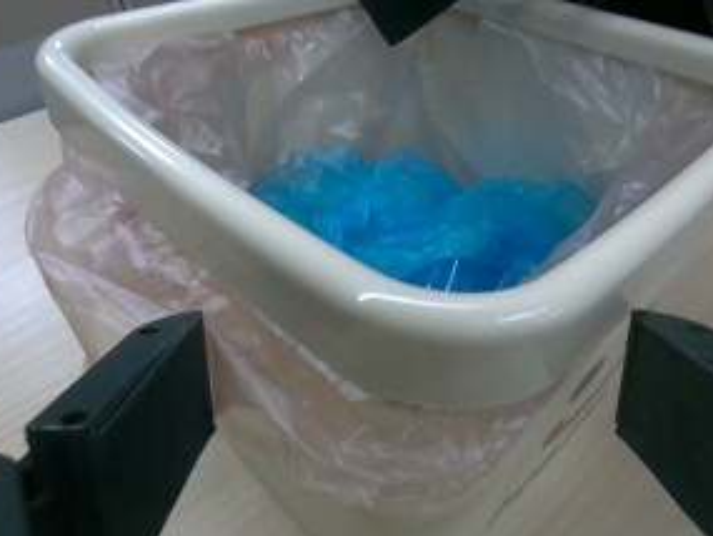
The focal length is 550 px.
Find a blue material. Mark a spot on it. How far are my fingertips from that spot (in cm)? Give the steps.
Where the fingertips would meet: at (418, 336), depth ≈ 11.4 cm
Blue material: at (444, 236), depth ≈ 18.6 cm
Forward = object depth - fingertip depth = 18.6 - 11.4 = 7.2 cm
Right of the fingertips ≈ 1.5 cm
Down from the fingertips ≈ -2.9 cm
Total distance = √(forward² + right² + down²) = √(7.2² + 1.5² + (-2.9)²) = 7.9 cm
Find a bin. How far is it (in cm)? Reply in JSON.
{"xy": [406, 394], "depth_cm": 8.8}
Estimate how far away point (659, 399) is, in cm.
8.7
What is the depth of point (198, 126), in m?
0.184
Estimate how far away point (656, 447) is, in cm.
8.9
